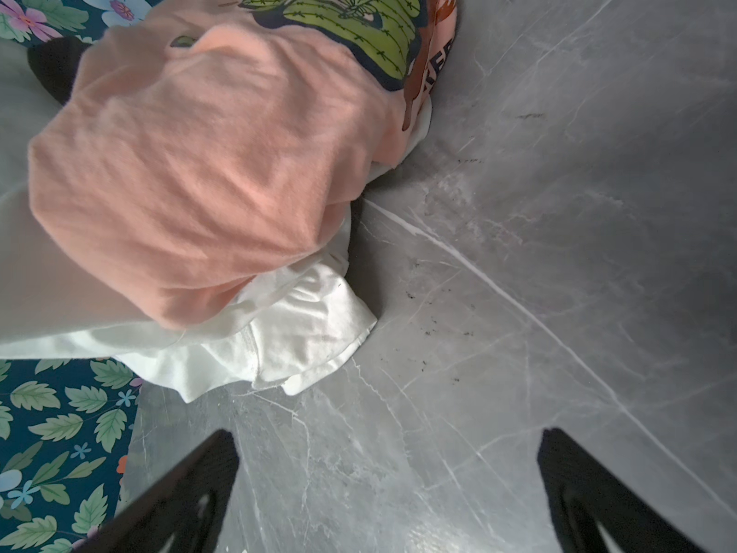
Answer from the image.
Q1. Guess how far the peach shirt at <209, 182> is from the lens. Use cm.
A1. Around 13.9 centimeters.

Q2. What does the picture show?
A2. A peach printed garment and white fabric lie bunched up on a grey marble-patterned surface, with dark leafy floral fabric at the left and two black gripper fingers at the bottom.

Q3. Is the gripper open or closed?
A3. Open.

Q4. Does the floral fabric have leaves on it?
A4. Yes, it does.

